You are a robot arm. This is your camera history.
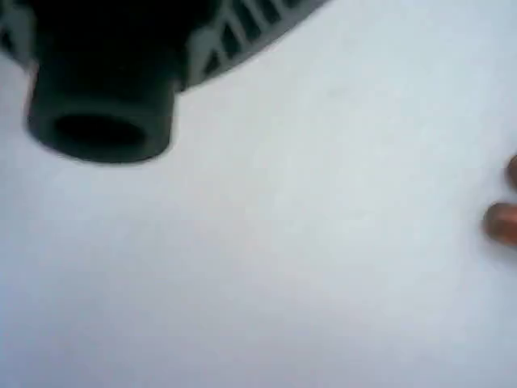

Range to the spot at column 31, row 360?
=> 243 mm
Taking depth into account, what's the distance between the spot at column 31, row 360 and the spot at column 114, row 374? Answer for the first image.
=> 59 mm
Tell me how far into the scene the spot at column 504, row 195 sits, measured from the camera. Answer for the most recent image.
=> 192 mm
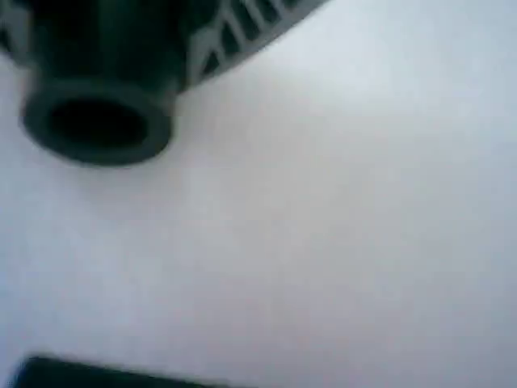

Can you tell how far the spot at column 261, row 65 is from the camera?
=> 116 mm
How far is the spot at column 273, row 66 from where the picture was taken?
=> 116 mm
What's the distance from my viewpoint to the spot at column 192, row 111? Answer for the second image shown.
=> 123 mm
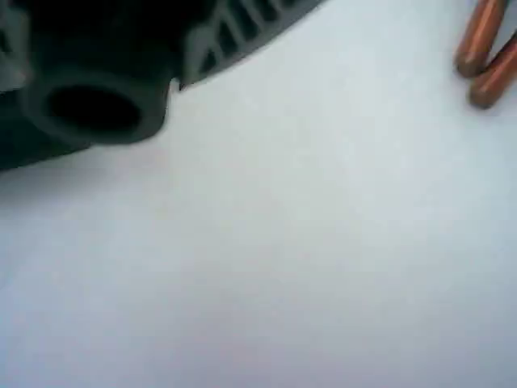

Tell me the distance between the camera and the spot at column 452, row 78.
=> 195 mm
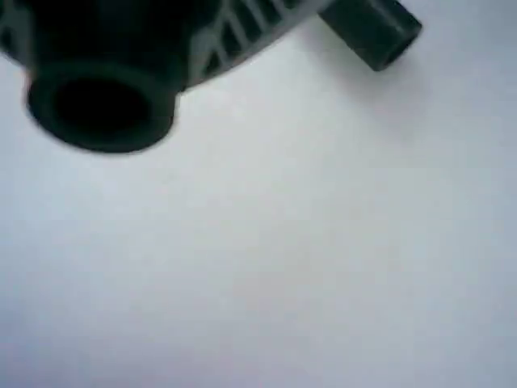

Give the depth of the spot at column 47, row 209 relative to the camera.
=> 234 mm
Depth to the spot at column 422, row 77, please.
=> 277 mm
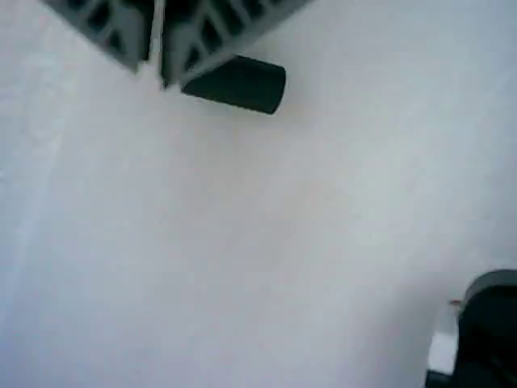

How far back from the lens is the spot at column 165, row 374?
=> 266 mm
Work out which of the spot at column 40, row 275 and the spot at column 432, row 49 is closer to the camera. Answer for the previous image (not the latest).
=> The spot at column 40, row 275
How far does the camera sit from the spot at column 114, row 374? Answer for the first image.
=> 237 mm
